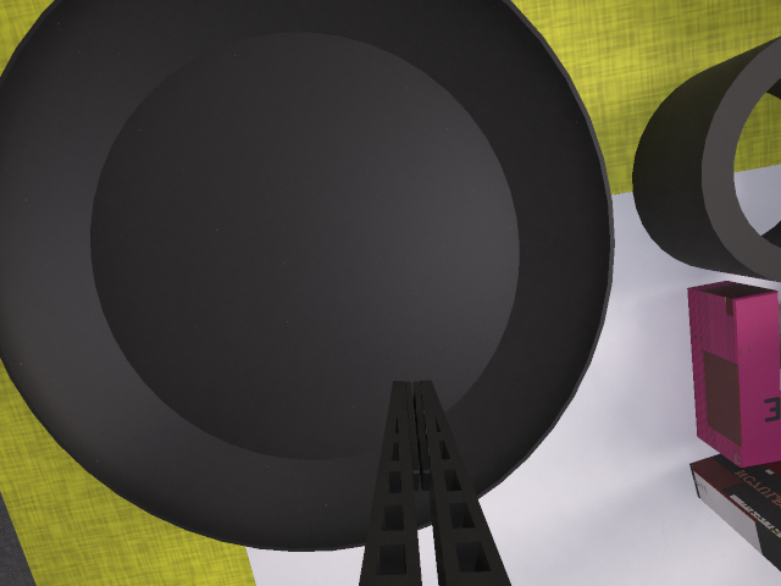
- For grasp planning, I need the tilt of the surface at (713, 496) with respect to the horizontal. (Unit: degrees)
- roughly 90°
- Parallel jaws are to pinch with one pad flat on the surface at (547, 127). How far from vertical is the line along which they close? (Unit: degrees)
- roughly 40°
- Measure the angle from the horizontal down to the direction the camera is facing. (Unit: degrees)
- roughly 80°
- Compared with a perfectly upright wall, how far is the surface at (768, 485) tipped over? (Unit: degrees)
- roughly 0°
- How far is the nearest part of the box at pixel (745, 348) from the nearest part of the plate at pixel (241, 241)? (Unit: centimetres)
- roughly 5.9 centimetres
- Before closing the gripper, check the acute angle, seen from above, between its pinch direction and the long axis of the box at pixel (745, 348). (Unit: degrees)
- roughly 80°
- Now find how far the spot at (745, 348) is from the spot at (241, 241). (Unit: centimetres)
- roughly 24.3 centimetres
